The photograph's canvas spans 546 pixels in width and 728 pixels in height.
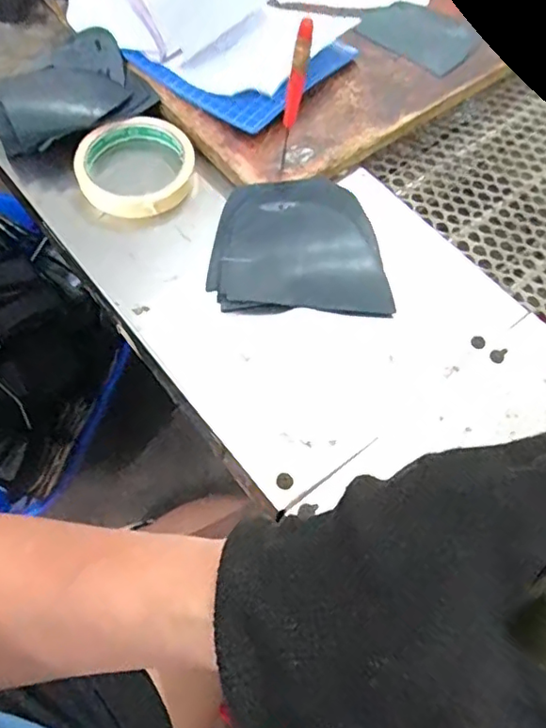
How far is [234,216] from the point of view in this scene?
42.7 centimetres

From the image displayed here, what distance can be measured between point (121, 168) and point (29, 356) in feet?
1.632

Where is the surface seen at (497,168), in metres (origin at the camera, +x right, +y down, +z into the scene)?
(0.205, -0.178, 0.528)

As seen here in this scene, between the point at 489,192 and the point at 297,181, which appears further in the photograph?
the point at 489,192

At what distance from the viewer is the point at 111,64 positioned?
1.625ft

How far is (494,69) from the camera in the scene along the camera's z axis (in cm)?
52.5

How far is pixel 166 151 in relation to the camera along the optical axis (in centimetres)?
48.4

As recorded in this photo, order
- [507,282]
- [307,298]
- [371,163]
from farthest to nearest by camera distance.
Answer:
[371,163], [507,282], [307,298]

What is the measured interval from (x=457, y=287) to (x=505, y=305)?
40 millimetres

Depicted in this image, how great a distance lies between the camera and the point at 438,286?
1.414 ft

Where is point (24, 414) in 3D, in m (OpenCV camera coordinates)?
(-0.371, 0.075, 0.865)

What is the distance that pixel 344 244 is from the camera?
0.434 metres

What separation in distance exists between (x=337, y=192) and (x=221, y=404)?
0.626 feet

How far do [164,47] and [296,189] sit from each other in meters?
0.172

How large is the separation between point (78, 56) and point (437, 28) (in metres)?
0.330

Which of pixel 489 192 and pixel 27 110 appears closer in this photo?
pixel 27 110

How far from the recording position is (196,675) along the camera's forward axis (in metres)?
0.421

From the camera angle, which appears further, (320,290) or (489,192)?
(489,192)

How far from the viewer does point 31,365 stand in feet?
2.898

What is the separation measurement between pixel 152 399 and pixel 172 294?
1.987ft

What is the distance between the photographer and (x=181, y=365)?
0.416 metres

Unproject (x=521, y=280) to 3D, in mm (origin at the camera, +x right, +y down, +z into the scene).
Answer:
(199, -67, 462)

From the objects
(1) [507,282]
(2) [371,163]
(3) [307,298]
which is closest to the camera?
(3) [307,298]
